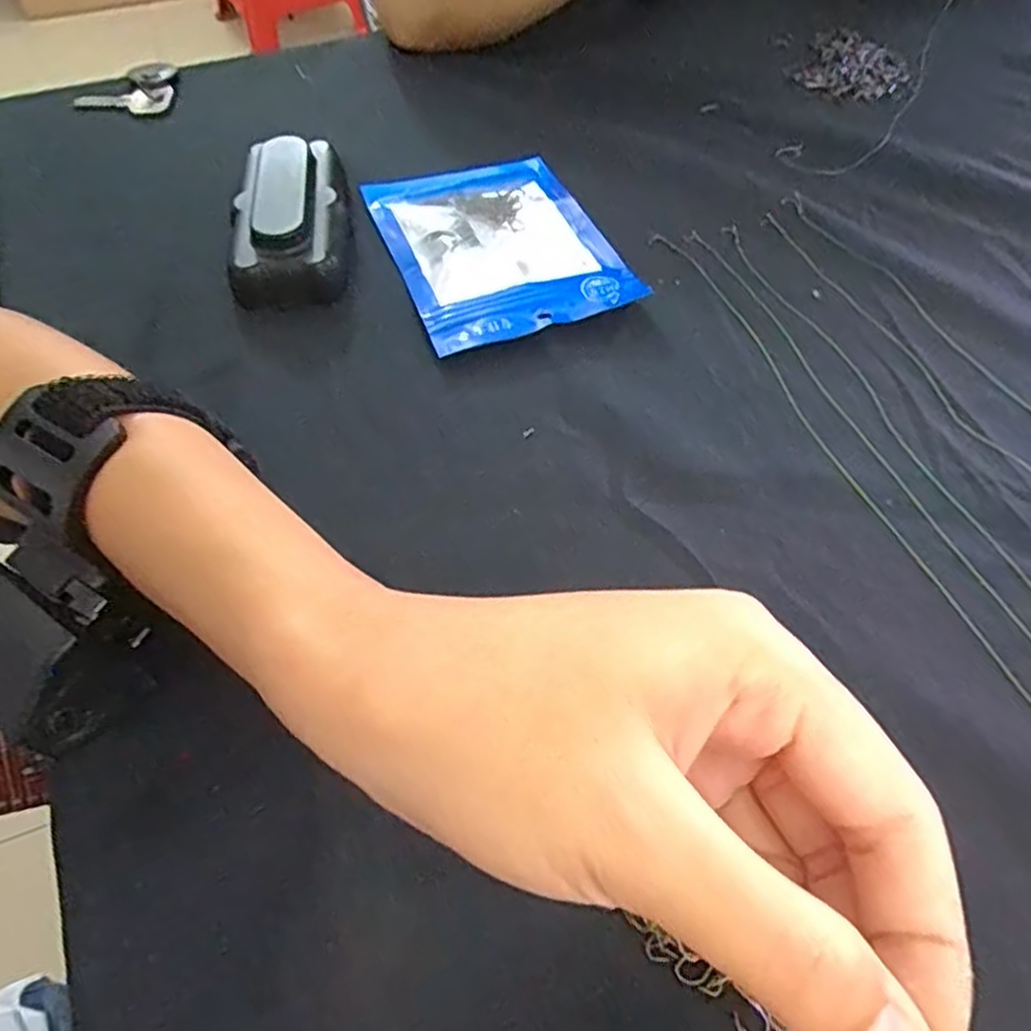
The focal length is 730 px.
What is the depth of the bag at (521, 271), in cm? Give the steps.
Opposite edges: (360, 187), (649, 293)
Real size ≈ 14.6 cm
Apparent size = √((649 - 360)² + (293 - 187)²) = 308 px
Distance from the camera = focal length × real size / apparent size = 730 × 14.6 / 308 = 34.6 cm
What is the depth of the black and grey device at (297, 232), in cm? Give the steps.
Opposite edges: (290, 135), (290, 306)
Real size ≈ 8.0 cm
Apparent size = 306 - 135 = 171 px
Distance from the camera = focal length × real size / apparent size = 730 × 8.0 / 171 = 34.2 cm
